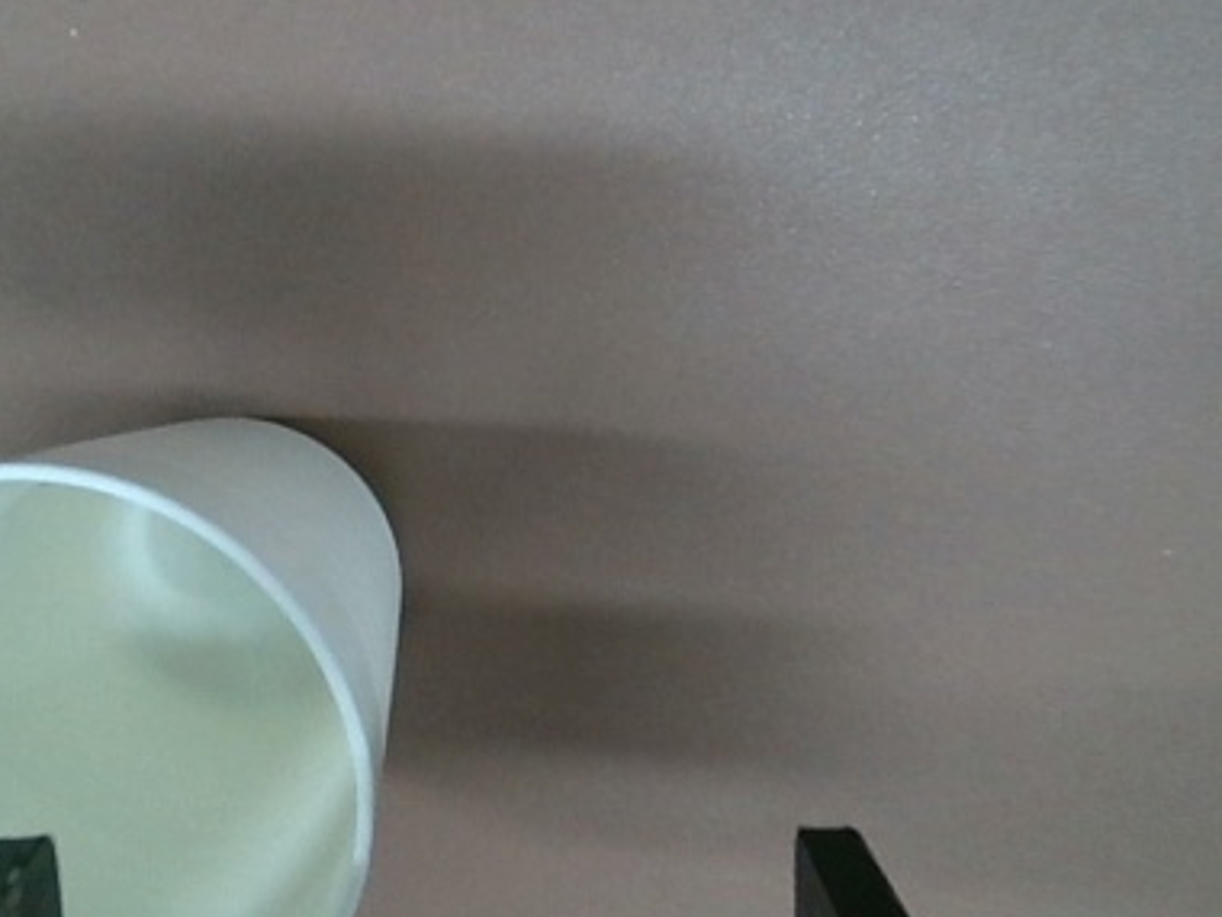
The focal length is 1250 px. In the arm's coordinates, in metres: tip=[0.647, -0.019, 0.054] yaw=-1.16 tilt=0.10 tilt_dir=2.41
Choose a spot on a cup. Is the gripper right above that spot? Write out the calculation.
Cup: pixel (110, 645)
Going straight down, the gripper lands at: (476, 683)
Gap right in the picture ≈ -0.062 m
Gap up in the picture ≈ 0.010 m
Picture right, in the arm's axes = (cos(yaw), sin(yaw)) = (cos(-1.16), sin(-1.16)) = (0.399, -0.917)
Picture up, in the arm's axes = (-sin(yaw), cos(yaw)) = (0.917, 0.399)
Move = gap right × picture right + gap up × picture up = -0.062 × (0.399, -0.917) + 0.010 × (0.917, 0.399) = (-0.016, 0.061) m
Goal = tip + move = (0.647, -0.019) + (-0.016, 0.061) = (0.631, 0.042) m
Length of the move = √((-0.016)² + 0.061²) = 0.063 m
Lined up (within 0.02 m)? 0.063 ≥ 0.02, so no
